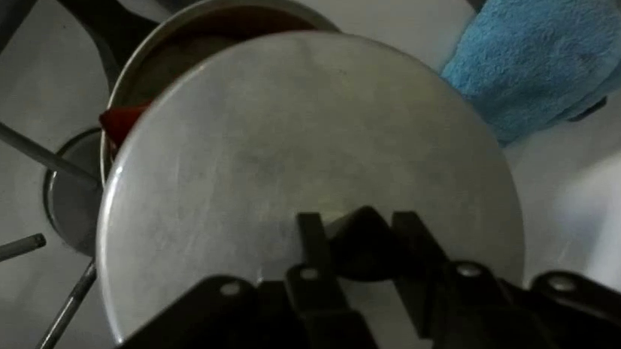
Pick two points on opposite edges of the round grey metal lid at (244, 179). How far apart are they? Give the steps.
Real size ≈ 13.6 cm
Edges: (103, 199), (496, 144)
Apparent size = √((496 - 103)² + (199 - 144)²) = 397 px
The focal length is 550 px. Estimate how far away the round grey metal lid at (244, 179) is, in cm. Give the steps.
Distance = focal length × real size / apparent size = 550 × 13.6 / 397 = 18.8 cm
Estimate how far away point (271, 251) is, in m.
0.178
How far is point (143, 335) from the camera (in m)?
0.105
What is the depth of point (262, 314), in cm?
12.0
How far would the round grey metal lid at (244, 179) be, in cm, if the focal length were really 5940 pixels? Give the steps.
Distance = focal length × real size / apparent size = 5940 × 13.6 / 397 = 203.5 cm
